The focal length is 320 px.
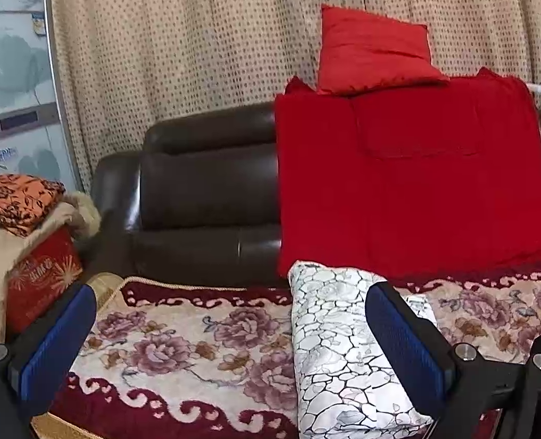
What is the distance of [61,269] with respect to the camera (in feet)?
2.596

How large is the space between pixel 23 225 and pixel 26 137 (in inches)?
27.22

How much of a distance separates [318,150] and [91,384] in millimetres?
834

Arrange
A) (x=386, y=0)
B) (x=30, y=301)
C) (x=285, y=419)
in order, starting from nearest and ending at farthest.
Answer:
(x=285, y=419)
(x=30, y=301)
(x=386, y=0)

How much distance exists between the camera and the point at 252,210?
99.7cm

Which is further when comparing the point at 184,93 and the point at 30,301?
the point at 184,93

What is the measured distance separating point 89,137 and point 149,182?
0.534 meters

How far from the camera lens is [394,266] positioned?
0.827 m

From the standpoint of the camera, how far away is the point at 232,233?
0.990m

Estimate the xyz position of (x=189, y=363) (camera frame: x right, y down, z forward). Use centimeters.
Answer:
(-16.1, 30.9, 61.4)

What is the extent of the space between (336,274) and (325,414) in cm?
35.0

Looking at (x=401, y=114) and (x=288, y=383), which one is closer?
(x=288, y=383)

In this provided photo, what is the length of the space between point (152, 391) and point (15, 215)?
526mm

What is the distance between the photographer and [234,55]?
3.471 feet

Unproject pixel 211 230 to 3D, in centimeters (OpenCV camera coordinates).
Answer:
(-18.7, 3.8, 101.7)

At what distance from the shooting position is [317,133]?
90.4 centimetres

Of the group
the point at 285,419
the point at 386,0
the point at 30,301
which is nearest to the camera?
the point at 285,419

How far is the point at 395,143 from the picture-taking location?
84.3 centimetres

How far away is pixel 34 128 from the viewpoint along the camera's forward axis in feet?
3.482

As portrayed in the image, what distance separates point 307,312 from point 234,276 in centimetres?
38.3

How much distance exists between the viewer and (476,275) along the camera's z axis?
75.3 centimetres

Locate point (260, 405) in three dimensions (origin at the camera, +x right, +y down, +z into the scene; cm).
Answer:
(-0.8, 33.4, 50.4)
